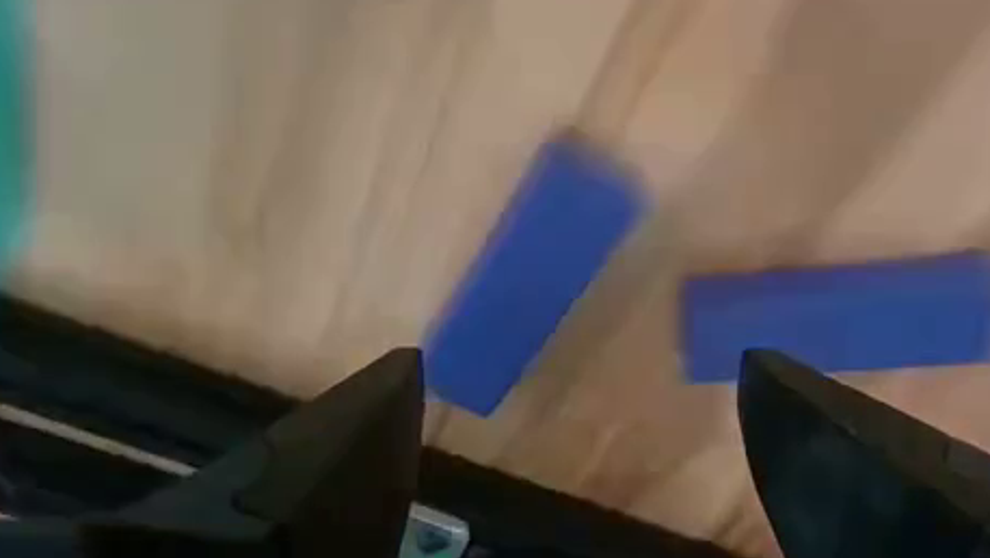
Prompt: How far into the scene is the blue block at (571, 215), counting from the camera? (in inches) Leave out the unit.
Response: 6.5

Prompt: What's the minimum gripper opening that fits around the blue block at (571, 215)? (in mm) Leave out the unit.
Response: 26

